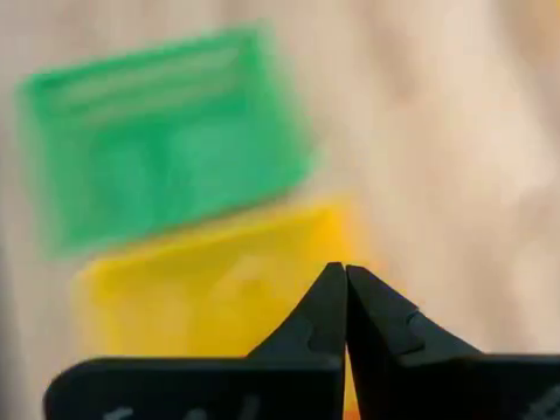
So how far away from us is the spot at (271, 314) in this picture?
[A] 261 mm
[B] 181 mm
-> A
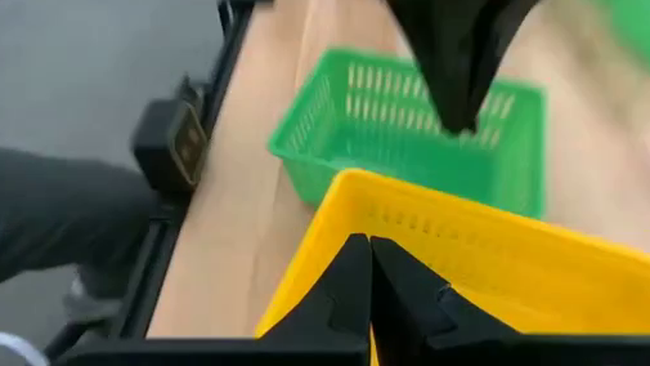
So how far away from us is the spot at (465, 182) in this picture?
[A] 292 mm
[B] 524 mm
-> A
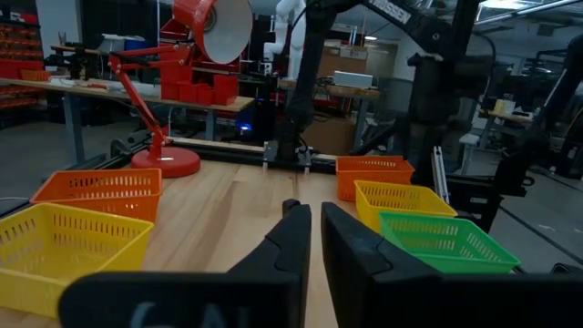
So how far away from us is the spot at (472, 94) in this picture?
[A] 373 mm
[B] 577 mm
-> B
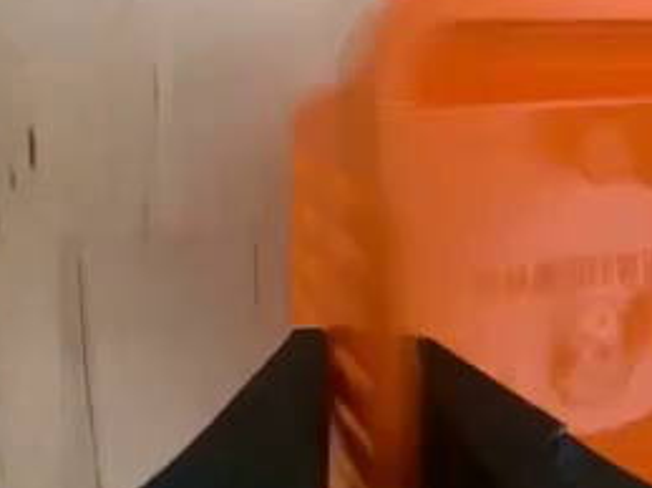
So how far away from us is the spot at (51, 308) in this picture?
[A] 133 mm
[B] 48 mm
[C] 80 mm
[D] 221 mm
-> A
